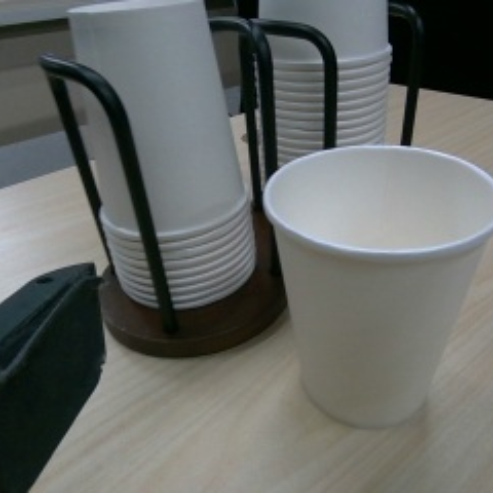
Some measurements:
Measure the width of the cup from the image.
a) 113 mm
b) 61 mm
b
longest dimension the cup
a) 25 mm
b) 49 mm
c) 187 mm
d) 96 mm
d
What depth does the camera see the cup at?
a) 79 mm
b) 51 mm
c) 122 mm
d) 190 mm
c
